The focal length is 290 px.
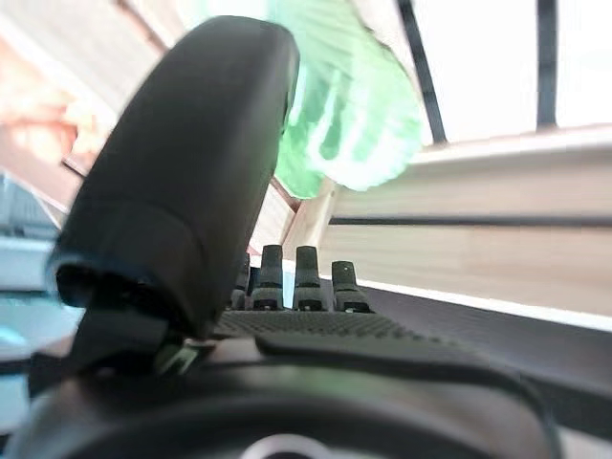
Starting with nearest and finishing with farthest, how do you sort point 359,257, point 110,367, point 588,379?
point 110,367 → point 588,379 → point 359,257

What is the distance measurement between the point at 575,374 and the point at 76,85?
0.352 metres

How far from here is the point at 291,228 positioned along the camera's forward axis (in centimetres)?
30.5

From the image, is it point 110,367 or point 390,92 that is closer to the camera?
point 110,367

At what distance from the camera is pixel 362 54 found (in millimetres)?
184

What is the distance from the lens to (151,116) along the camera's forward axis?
0.058m

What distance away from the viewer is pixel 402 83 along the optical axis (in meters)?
0.198

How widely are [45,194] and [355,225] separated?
49.1 cm

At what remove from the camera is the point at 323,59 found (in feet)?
0.603

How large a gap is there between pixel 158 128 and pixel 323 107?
16.7 centimetres

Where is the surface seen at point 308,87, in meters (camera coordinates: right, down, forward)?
(0.019, -0.097, 0.193)

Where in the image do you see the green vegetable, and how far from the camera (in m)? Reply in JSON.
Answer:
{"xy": [344, 105], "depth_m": 0.197}

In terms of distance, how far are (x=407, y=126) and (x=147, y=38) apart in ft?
0.620

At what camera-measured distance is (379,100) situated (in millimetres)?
197

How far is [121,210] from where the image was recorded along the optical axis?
49 mm

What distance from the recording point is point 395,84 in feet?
0.643

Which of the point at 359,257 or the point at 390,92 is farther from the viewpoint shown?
the point at 359,257

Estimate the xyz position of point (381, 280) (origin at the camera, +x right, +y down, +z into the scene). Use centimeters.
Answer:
(8.8, 4.3, 25.2)
